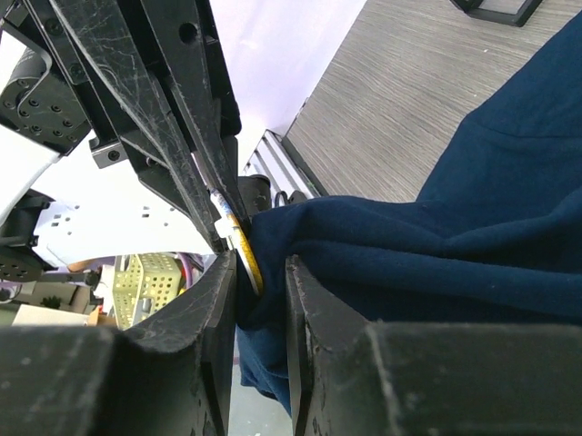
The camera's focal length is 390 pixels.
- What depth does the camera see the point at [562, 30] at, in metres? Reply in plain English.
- It's roughly 0.315 m from the lens.
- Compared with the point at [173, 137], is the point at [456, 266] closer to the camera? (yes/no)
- No
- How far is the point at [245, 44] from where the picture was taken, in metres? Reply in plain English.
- It's 0.635 m away.
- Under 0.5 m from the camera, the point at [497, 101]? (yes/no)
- Yes
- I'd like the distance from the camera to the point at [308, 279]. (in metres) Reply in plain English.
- I'd say 0.115 m.
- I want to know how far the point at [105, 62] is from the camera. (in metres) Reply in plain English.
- Depth: 0.143 m.
